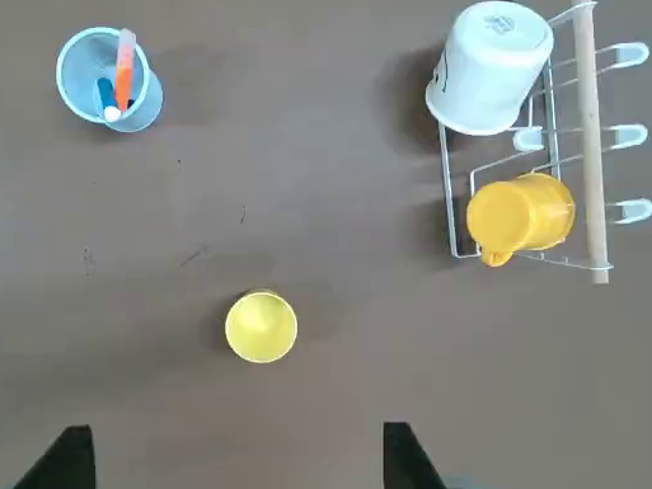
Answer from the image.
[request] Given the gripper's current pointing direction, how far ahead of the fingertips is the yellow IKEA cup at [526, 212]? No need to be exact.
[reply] 0.28 meters
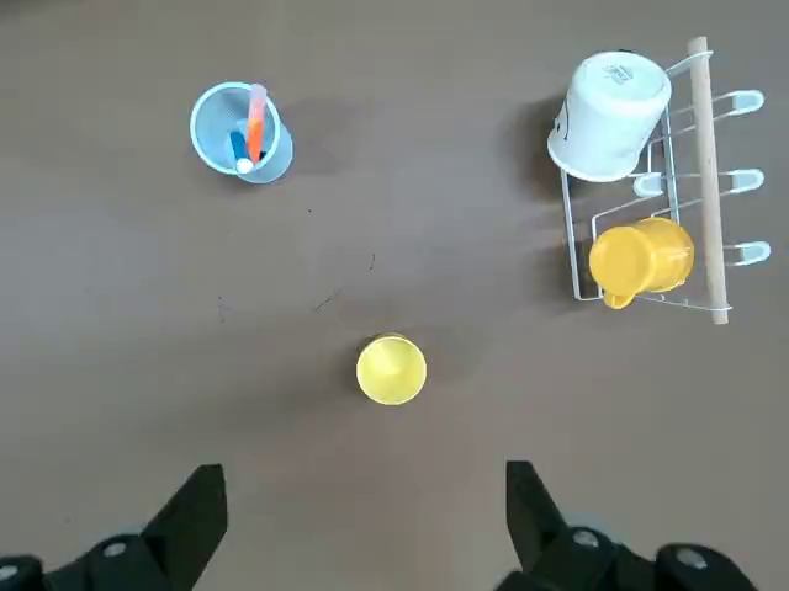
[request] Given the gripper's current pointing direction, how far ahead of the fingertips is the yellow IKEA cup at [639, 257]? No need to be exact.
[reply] 0.29 meters
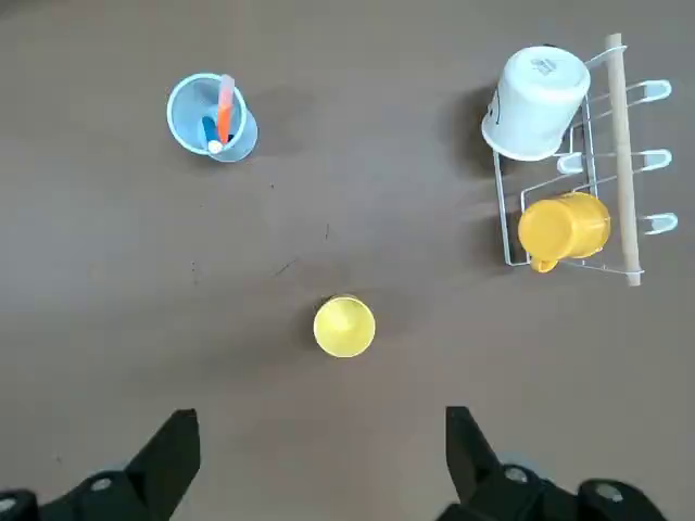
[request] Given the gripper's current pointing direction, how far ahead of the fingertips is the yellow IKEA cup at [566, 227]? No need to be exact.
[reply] 0.28 meters
